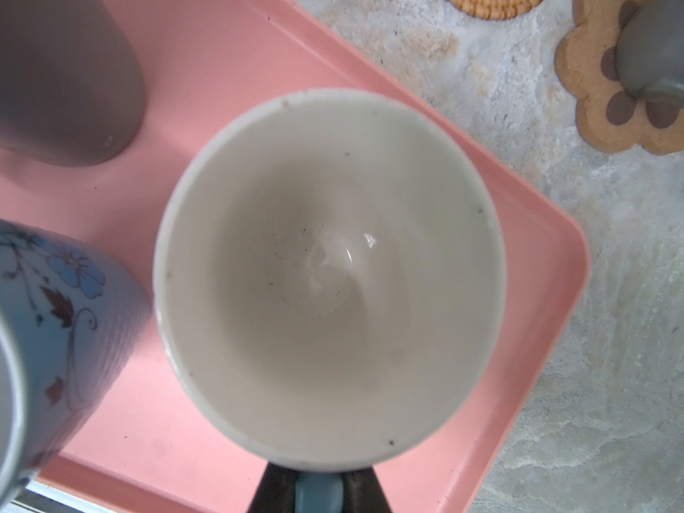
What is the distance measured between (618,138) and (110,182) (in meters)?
0.325

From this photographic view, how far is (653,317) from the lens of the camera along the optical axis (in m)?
0.247

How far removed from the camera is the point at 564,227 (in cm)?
21.1

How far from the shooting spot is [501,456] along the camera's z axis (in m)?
0.219

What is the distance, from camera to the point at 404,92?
0.179m

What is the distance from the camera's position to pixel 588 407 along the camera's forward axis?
9.29 inches

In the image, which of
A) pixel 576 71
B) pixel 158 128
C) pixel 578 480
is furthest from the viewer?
pixel 578 480

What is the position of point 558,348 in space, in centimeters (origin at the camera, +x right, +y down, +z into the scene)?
(15.8, 6.4, 22.7)

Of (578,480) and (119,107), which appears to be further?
(578,480)

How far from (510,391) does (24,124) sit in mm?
293

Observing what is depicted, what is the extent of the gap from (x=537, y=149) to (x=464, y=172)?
0.591ft

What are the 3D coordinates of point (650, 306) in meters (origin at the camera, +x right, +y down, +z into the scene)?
(0.236, 0.037, 0.246)

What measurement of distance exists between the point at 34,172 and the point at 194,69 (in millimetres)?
99

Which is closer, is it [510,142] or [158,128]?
[158,128]

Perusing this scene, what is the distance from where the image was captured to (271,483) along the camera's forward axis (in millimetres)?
64

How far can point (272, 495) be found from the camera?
2.38 inches

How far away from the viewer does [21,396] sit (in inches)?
2.15
